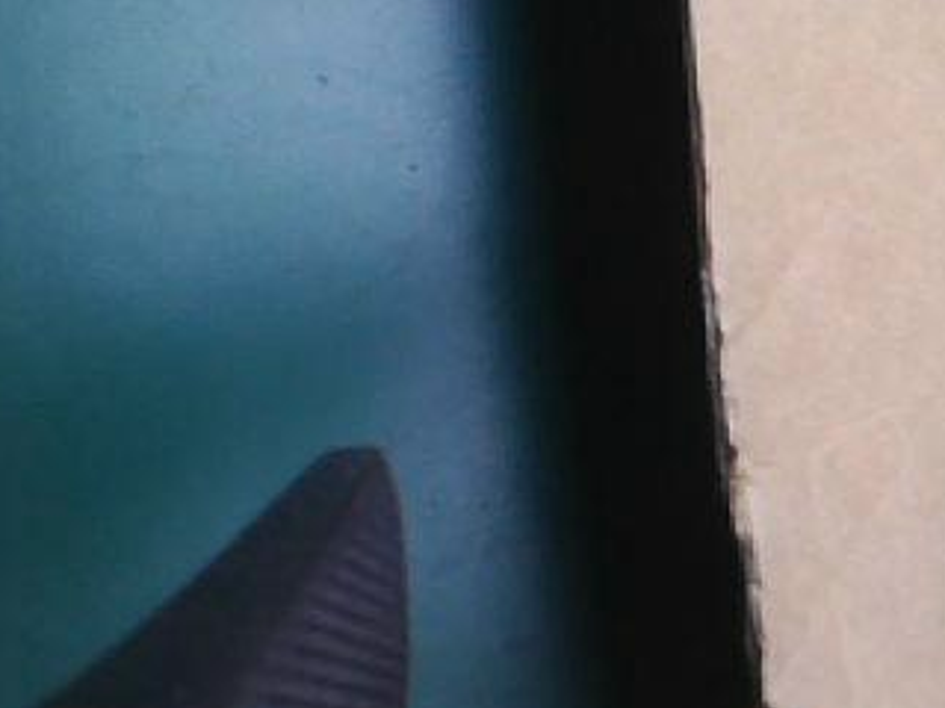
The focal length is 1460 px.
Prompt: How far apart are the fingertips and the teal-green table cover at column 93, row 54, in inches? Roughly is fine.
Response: Around 4 inches.

